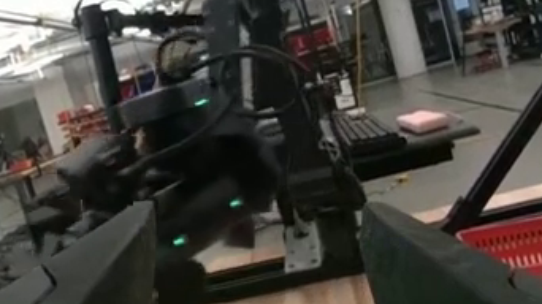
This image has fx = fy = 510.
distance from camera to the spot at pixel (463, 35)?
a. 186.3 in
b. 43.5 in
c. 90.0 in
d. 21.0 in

a

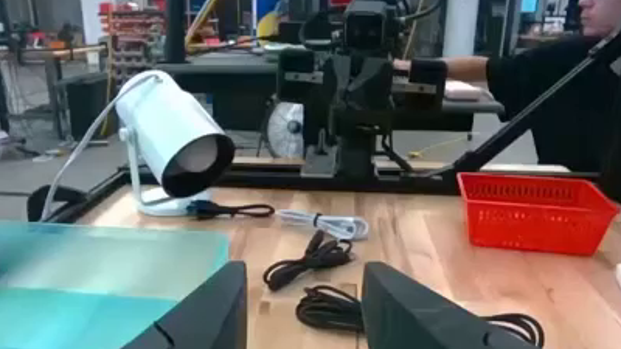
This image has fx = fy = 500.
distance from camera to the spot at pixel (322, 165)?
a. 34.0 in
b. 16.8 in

a

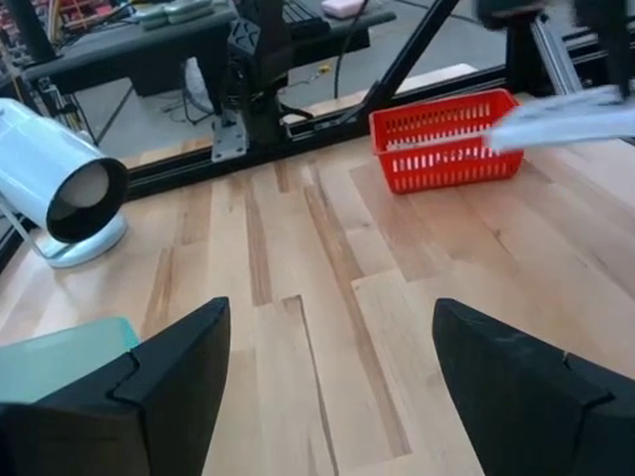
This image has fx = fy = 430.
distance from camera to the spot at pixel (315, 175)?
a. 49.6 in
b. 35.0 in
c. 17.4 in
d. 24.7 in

d

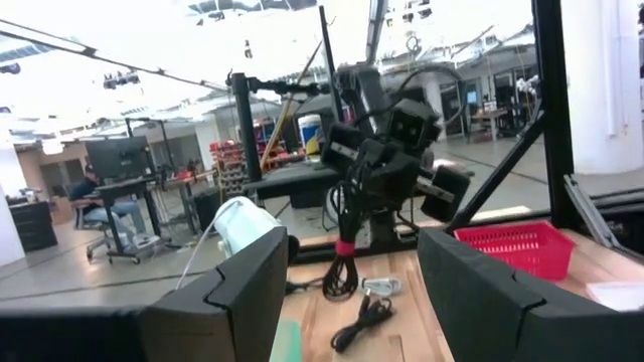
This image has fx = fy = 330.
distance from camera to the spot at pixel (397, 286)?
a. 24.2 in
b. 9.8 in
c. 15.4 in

a

